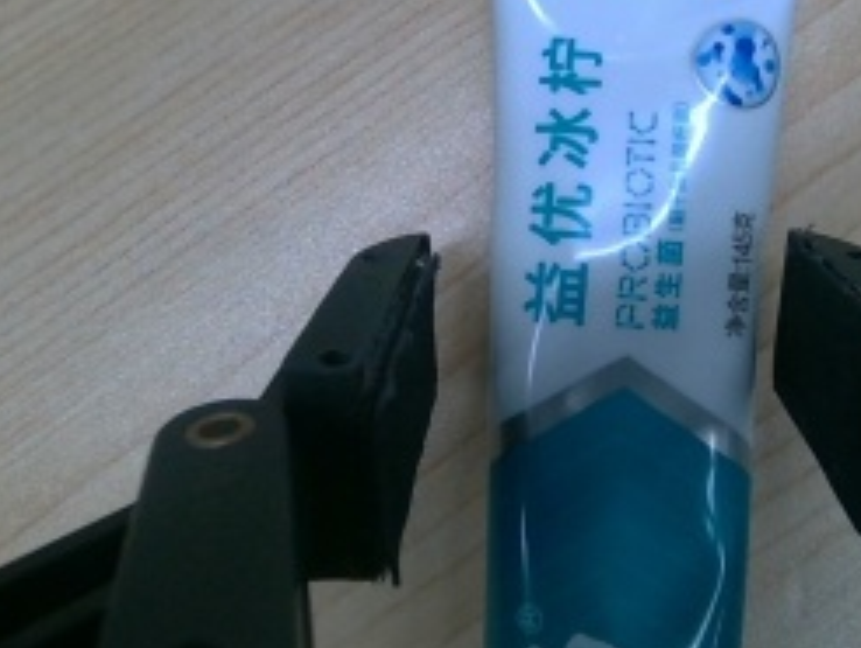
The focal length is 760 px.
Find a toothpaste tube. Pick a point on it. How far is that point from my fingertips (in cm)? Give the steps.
Where the fingertips would meet: at (593, 299), depth ≈ 11.4 cm
Toothpaste tube: at (645, 1), depth ≈ 10.3 cm
Ahead = object depth - fingertip depth = 10.3 - 11.4 = -1.1 cm
Right of the fingertips ≈ 0.6 cm
Down from the fingertips ≈ -4.1 cm
Total distance = sqrt(ahead^2 + right^2 + down^2) = sqrt((-1.1)^2 + 0.6^2 + (-4.1)^2) = 4.3 cm
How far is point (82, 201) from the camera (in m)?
0.118
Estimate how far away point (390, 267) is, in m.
0.086
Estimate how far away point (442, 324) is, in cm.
11.7
